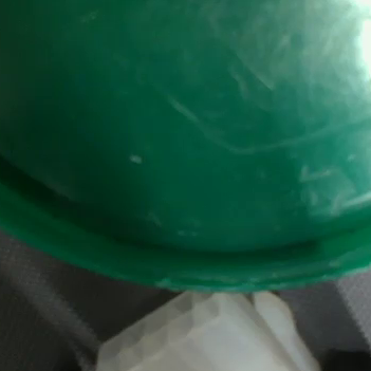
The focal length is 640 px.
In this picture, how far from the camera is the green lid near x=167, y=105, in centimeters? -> 7.4 cm
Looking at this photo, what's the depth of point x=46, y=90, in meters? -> 0.074 m
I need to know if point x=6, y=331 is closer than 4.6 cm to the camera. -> no
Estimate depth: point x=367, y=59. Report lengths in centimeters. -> 7.2 cm
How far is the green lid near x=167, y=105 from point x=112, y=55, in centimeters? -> 0.8 cm
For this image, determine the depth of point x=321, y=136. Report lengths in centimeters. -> 7.6 cm
